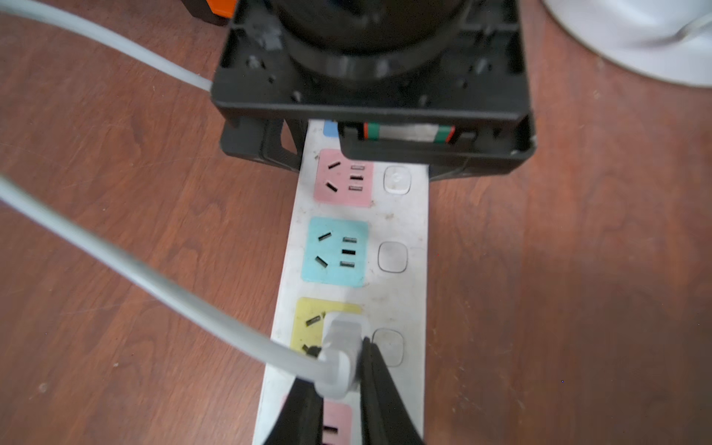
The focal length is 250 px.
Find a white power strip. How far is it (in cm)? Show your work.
Position in the image: (389, 297)
Opposite edges: (281, 275), (426, 279)
Apparent size = sqrt((426 - 281)**2 + (279 - 275)**2) = 145 px
Real size ~ 7.4 cm
Depth = focal length * real size / apparent size = 250 * 7.4 / 145 = 12.8 cm
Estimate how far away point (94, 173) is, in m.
0.193
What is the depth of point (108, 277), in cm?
16.9
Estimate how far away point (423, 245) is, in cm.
13.1
